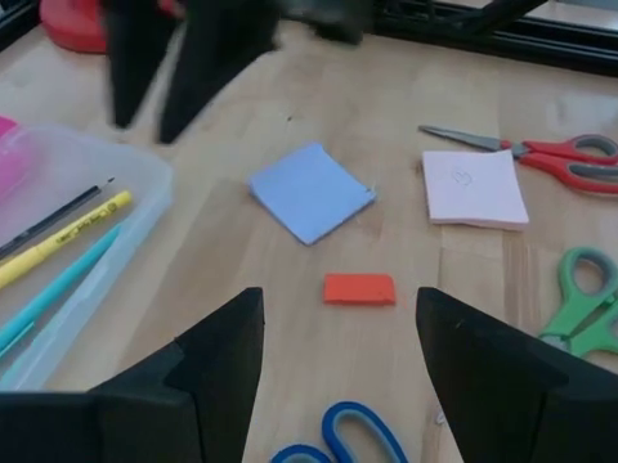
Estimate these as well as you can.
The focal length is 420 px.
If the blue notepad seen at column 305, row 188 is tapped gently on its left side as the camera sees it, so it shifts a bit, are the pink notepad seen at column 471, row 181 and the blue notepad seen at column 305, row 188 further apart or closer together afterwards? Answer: closer together
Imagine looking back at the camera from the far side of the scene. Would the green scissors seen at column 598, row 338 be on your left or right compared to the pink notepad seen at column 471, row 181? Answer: left
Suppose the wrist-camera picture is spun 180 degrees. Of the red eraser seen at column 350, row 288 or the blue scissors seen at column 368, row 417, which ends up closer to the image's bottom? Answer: the red eraser
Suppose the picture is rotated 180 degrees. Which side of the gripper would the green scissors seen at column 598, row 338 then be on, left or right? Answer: left
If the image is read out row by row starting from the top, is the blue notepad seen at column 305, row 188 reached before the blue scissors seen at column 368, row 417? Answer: yes
